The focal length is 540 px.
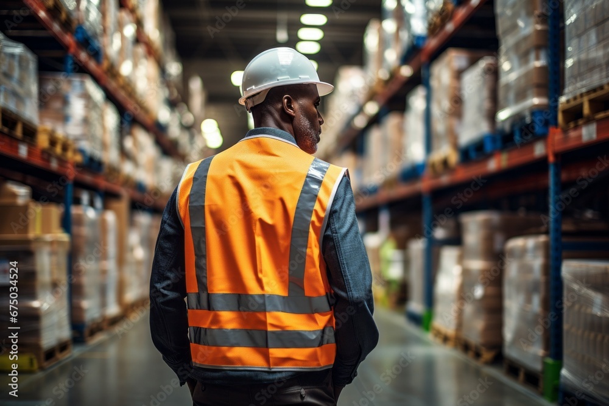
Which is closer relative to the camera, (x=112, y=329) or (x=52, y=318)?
(x=52, y=318)

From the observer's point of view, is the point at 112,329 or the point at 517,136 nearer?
the point at 517,136

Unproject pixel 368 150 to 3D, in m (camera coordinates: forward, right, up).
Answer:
(10.18, 1.21, 0.99)

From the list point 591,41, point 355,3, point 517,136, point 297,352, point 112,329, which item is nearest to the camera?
point 297,352

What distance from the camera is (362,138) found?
11.5m

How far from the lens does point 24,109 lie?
4.43m

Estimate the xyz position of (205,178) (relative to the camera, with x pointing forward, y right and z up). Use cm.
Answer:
(165, -30, 7)

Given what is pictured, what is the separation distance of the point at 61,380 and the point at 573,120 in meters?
4.38

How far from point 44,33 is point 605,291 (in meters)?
5.29

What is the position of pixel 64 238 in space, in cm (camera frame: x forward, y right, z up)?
(516, -231, -34)

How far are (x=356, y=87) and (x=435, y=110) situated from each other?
4.63 m

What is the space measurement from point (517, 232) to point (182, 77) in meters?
13.4

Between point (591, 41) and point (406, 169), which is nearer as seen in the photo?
point (591, 41)

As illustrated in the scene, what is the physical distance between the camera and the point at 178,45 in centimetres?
1538

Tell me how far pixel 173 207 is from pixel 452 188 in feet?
23.3

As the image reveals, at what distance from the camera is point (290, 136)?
172cm

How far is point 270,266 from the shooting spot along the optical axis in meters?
1.56

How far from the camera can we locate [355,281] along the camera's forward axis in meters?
1.56

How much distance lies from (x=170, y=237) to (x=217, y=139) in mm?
23153

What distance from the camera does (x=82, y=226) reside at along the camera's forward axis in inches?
236

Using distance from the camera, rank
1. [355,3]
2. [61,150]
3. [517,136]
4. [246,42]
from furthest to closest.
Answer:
[246,42], [355,3], [61,150], [517,136]

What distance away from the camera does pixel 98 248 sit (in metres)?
6.30

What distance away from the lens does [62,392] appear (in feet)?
13.1
